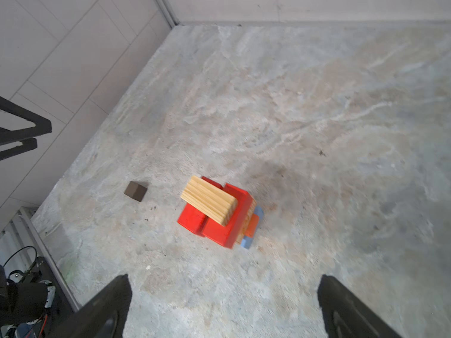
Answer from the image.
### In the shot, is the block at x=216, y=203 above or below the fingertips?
Above.

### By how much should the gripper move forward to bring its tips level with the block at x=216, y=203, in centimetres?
11.2 centimetres.

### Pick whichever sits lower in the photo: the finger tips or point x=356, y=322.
Point x=356, y=322.

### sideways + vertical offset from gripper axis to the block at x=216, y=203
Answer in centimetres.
Left by 0.4 centimetres and down by 3.3 centimetres.

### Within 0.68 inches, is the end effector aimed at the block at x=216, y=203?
No.

